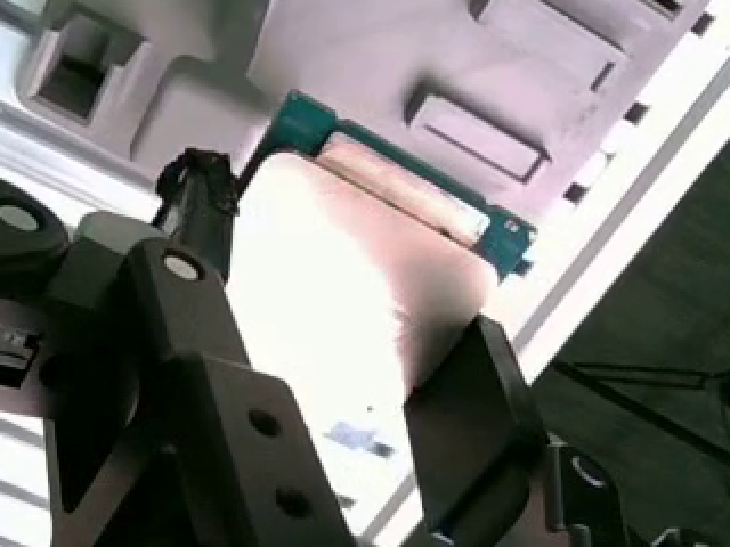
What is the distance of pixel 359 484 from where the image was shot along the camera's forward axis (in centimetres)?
46.8

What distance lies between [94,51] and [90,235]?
0.813ft

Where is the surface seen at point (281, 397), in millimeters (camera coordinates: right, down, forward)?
(-9, 13, 93)

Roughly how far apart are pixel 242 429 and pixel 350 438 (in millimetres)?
377

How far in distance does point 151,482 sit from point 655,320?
1.407 m

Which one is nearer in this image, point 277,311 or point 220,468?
point 220,468

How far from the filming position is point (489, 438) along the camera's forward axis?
136mm

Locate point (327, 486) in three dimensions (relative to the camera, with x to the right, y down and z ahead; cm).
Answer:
(-0.4, 2.0, 8.4)

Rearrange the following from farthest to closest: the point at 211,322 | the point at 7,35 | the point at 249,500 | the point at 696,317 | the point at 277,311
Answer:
the point at 696,317
the point at 7,35
the point at 277,311
the point at 211,322
the point at 249,500

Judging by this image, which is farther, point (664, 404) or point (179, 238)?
point (664, 404)

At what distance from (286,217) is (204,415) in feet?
0.193

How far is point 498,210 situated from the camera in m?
0.148

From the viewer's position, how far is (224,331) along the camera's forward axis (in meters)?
0.103

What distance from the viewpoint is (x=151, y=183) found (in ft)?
1.266

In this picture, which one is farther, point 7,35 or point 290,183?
point 7,35

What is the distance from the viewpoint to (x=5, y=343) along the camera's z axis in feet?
0.335

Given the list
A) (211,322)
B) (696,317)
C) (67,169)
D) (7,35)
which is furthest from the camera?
(696,317)

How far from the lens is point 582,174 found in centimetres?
39.2

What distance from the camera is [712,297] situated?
4.604 ft

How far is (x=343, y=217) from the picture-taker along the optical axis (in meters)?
0.140

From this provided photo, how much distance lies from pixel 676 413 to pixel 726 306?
0.181 m

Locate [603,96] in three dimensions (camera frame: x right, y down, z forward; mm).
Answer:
(92, -68, 368)

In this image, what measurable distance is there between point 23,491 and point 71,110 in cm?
23.6
